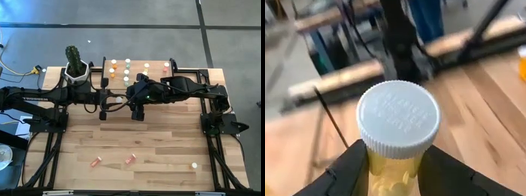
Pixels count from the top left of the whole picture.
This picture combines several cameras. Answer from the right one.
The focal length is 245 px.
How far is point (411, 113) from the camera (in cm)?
7.8
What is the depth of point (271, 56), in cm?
393.2
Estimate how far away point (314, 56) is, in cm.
205.1
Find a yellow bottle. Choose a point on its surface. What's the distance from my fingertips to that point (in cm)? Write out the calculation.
Where the fingertips would meet: at (396, 152), depth: about 11.0 cm
Yellow bottle: at (396, 149), depth: about 7.3 cm
Forward = object depth - fingertip depth = 7.3 - 11.0 = -3.7 cm
Right of the fingertips: about -0.3 cm
Down from the fingertips: about -0.7 cm
Straight-line distance = sqrt(forward^2 + right^2 + down^2) = sqrt((-3.7)^2 + (-0.3)^2 + (-0.7)^2) = 3.8 cm
